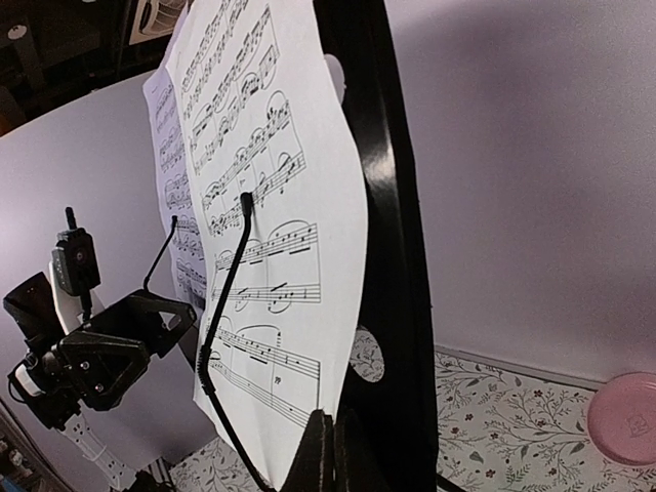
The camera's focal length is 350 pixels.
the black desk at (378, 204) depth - 91mm.
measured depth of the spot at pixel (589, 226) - 445mm.
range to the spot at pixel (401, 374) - 91mm.
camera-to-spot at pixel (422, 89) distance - 608mm.
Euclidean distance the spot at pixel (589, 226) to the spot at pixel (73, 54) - 3609mm.
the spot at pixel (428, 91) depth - 599mm.
